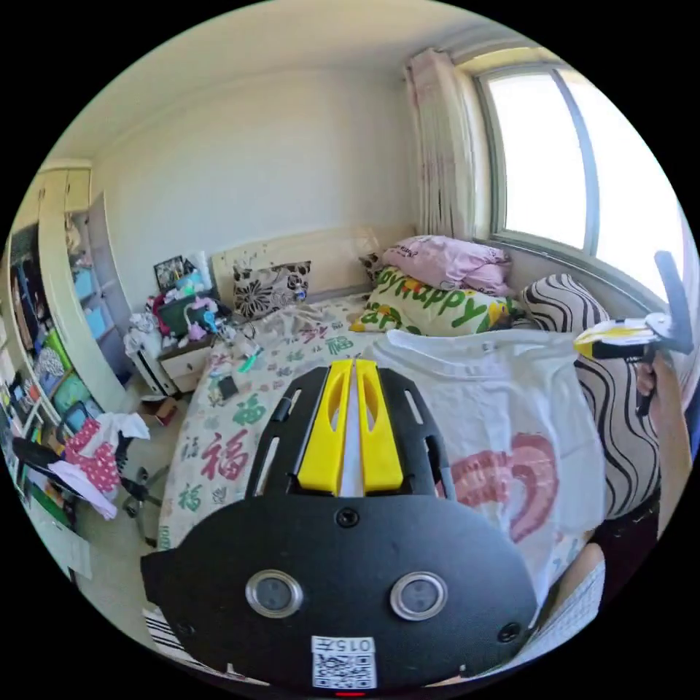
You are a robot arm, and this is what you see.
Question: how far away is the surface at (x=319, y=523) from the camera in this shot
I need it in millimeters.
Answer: Roughly 44 millimeters.

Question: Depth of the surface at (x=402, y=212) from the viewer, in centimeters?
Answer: It's 157.2 centimeters away.

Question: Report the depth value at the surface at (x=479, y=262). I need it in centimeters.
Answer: The depth is 91.3 centimeters.

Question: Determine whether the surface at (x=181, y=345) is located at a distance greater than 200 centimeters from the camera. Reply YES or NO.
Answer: NO

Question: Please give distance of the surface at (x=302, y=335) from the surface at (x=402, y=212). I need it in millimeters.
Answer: Close to 1463 millimeters.

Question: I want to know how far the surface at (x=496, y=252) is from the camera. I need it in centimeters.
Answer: Its depth is about 93.3 centimeters.

